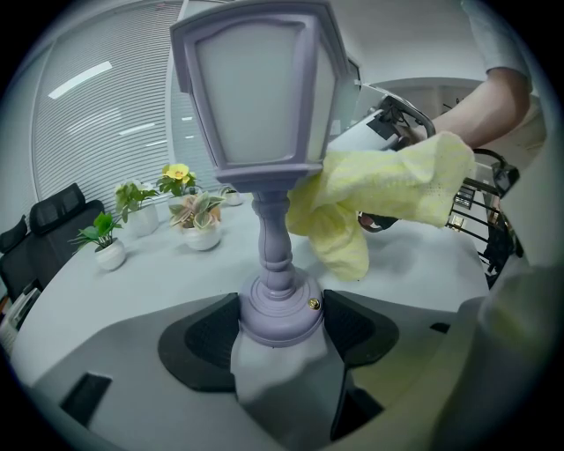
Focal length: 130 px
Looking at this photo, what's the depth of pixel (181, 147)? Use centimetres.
around 57.5 cm
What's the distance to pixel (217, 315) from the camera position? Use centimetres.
around 6.2 cm
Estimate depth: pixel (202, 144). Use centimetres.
around 63.2 cm
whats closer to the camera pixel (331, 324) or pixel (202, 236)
pixel (331, 324)
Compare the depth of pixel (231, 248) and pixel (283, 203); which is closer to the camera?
pixel (283, 203)
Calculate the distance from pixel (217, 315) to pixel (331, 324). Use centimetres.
around 7.2 cm
